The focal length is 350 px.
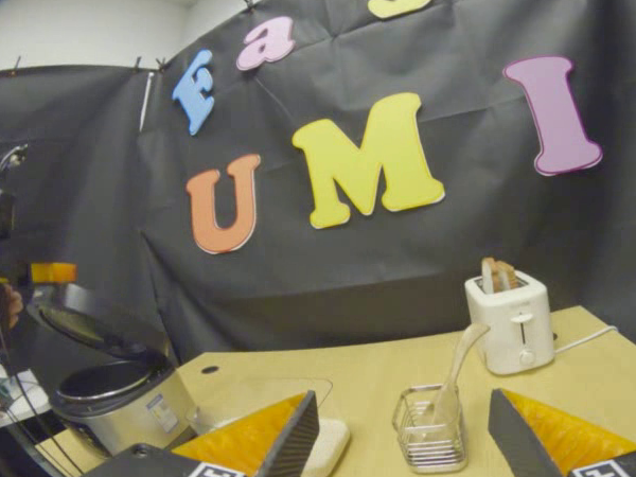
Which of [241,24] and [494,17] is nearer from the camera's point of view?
[494,17]

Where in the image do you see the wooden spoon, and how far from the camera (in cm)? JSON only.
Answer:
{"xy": [457, 366], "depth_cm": 36.9}

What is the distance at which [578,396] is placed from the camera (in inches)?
13.39

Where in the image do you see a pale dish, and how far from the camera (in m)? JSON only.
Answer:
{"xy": [327, 448], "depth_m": 0.391}

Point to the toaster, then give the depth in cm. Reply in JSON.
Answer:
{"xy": [509, 321], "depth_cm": 47.2}

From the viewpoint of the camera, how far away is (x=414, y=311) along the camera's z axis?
804 mm

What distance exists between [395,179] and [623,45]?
70.7 cm

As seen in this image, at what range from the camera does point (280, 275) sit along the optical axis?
3.165ft

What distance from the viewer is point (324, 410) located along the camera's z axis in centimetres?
54.9

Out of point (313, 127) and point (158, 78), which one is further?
point (158, 78)

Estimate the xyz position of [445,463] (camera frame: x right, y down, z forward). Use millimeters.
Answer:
(127, 298, 293)

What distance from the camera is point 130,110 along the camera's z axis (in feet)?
4.203

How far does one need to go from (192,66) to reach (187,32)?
1.741ft

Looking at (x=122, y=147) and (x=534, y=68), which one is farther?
(x=122, y=147)

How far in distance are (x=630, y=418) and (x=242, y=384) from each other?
2.589ft

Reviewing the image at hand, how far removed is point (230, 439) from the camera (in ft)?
0.347

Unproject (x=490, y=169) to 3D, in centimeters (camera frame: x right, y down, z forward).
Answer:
(36.6, -17.7, 65.8)

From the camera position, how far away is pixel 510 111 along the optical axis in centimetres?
61.0

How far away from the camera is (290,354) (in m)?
0.920

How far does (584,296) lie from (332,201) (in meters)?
0.695

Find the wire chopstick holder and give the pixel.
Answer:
(430,429)
